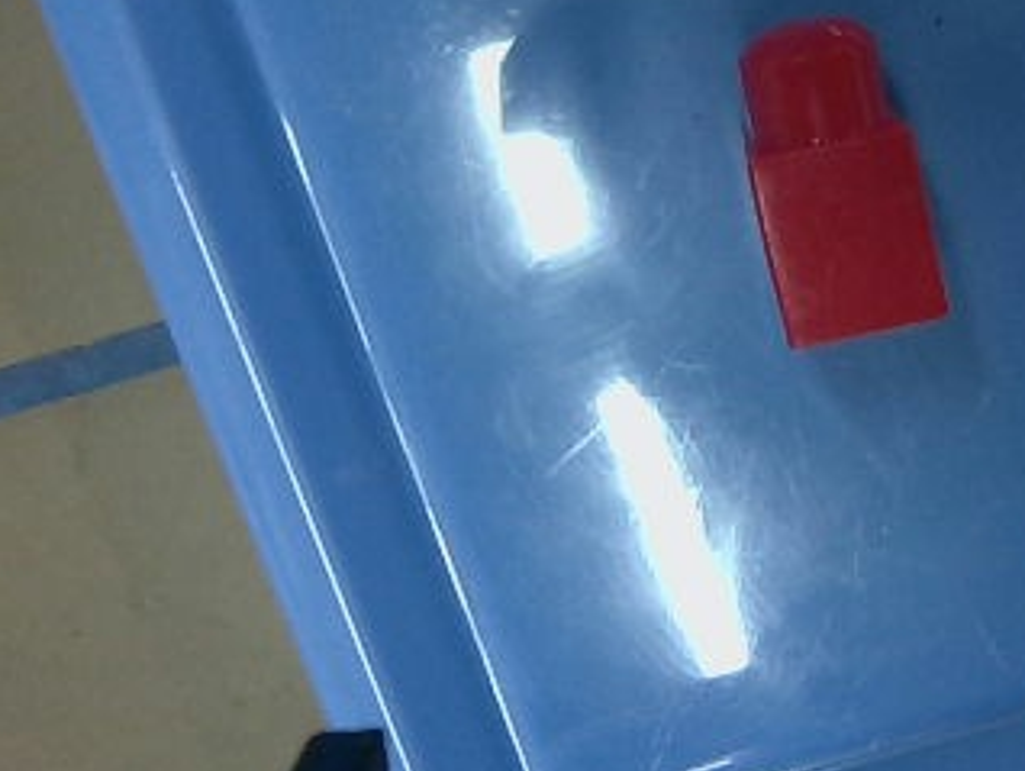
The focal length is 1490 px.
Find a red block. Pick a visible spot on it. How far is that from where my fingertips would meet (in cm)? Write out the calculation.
Where the fingertips would meet: pixel (836, 758), depth ≈ 16.0 cm
Red block: pixel (829, 150), depth ≈ 27.3 cm
Forward = object depth - fingertip depth = 27.3 - 16.0 = 11.3 cm
Right of the fingertips ≈ 0.7 cm
Down from the fingertips ≈ -7.1 cm
Straight-line distance = sqrt(forward^2 + right^2 + down^2) = sqrt(11.3^2 + 0.7^2 + (-7.1)^2) = 13.4 cm
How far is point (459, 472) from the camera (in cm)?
31.5
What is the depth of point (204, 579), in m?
0.319
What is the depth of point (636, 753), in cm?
33.1
